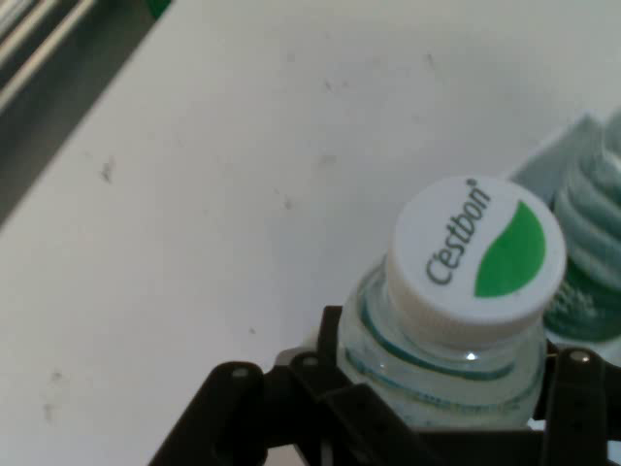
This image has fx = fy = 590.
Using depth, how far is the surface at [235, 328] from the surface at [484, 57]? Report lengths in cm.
24.6 cm
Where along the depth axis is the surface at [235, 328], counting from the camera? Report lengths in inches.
About 13.4 in.
